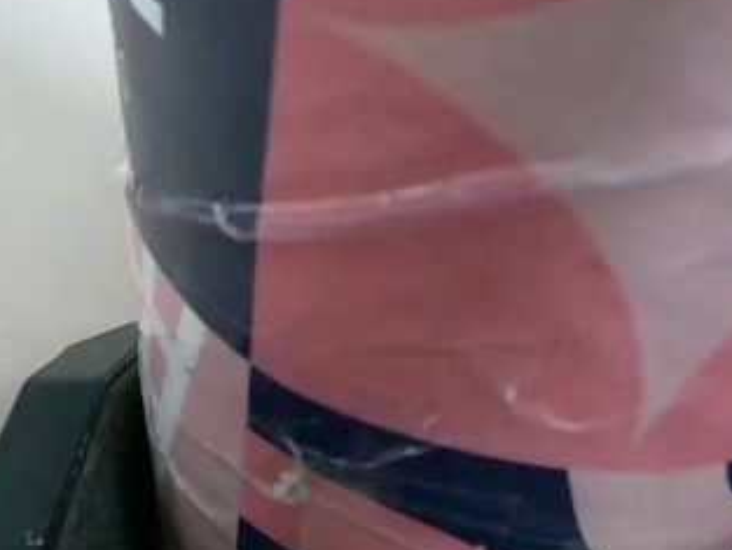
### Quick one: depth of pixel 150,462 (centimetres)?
7.9 cm

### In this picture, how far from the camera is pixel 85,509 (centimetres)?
6.5 cm

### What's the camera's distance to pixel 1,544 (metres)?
0.061 m

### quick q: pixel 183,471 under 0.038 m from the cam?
nope

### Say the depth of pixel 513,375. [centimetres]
5.4 cm

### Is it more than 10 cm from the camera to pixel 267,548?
nope

